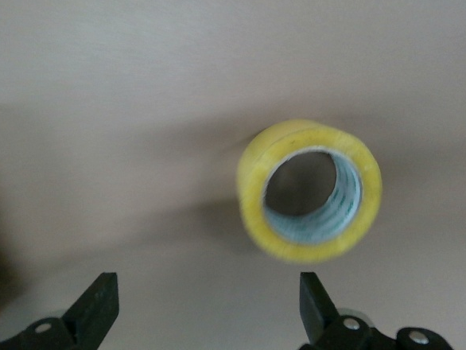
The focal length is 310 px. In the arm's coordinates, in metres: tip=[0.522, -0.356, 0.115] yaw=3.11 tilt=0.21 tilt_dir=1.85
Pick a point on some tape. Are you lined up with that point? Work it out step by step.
Tape: pixel (310, 192)
Spot straight below the gripper: (208, 194)
Error right in the image: about 0.092 m
Error up in the image: about -0.001 m
Image right, in the arm's axes = (cos(yaw), sin(yaw)) = (cos(3.11), sin(3.11)) = (-1.000, 0.032)
Image up, in the arm's axes = (-sin(yaw), cos(yaw)) = (-0.032, -1.000)
Move = error right * image right + error up * image up = 0.092 * (-1.000, 0.032) + (-0.001) * (-0.032, -1.000) = (-0.092, 0.004) m
New position = tip + move = (0.522, -0.356) + (-0.092, 0.004) = (0.430, -0.352) m
Length of the move = sqrt((-0.092)^2 + 0.004^2) = 0.092 m
Lined up (within 0.02 m)? 0.092 >= 0.02, so no
